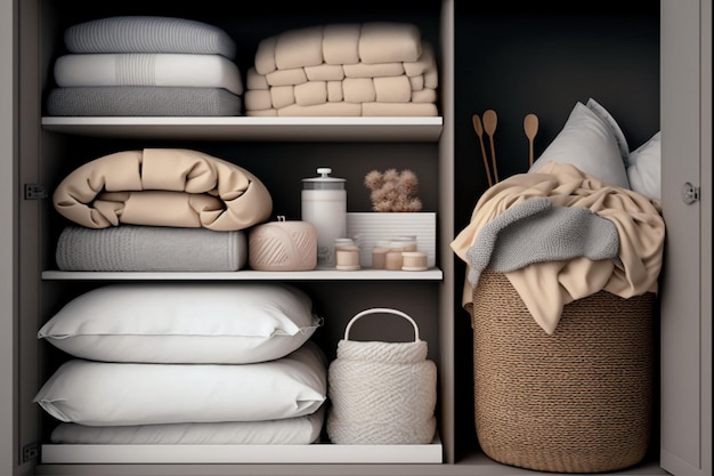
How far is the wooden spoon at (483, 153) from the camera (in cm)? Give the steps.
Edge pixels: (474, 114), (493, 184)
True size across the line of sight: about 21.7 cm
Size in the image = sqrt((493 - 474)^2 + (184 - 114)^2) = 73 px
Focal length: about 800 px
Depth = focal length * true size / size in the image = 800 * 21.7 / 73 = 237.8 cm
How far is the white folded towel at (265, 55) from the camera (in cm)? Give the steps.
Edge pixels: (266, 38), (264, 75)
True size across the line of sight: about 10.0 cm
Size in the image = sqrt((266 - 264)^2 + (75 - 38)^2) = 37 px
Depth = focal length * true size / size in the image = 800 * 10.0 / 37 = 216.2 cm
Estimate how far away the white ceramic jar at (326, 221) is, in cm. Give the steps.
Edge pixels: (324, 167), (324, 267)
True size across the line of sight: about 27.9 cm
Size in the image = 267 - 167 = 100 px
Depth = focal length * true size / size in the image = 800 * 27.9 / 100 = 223.2 cm
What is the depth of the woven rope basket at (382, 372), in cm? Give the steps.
Edge pixels: (382, 307), (382, 444)
True size across the line of sight: about 34.7 cm
Size in the image = 444 - 307 = 137 px
Depth = focal length * true size / size in the image = 800 * 34.7 / 137 = 202.6 cm
